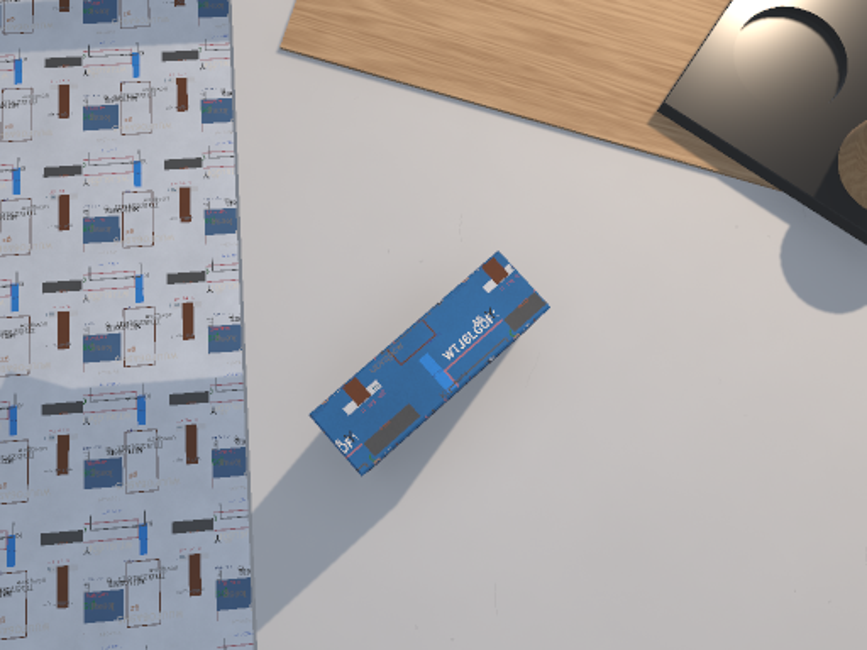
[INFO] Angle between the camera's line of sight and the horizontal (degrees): 80
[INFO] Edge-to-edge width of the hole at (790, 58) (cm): 5
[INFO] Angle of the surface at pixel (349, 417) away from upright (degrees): 90
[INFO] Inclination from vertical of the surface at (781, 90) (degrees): 90
